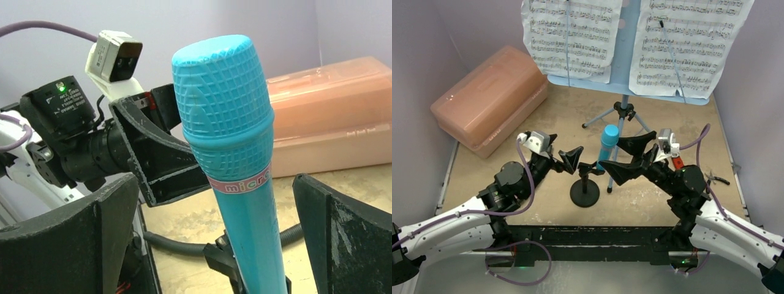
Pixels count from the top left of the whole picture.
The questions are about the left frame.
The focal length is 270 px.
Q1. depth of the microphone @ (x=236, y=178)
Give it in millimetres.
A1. Around 124 millimetres.

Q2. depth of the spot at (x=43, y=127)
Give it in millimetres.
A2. Around 301 millimetres.

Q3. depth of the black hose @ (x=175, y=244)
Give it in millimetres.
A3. Around 568 millimetres.

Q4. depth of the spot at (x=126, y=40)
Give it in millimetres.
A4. Around 253 millimetres.

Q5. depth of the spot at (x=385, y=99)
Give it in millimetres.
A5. Around 499 millimetres.

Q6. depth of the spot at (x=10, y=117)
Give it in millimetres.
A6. Around 450 millimetres.

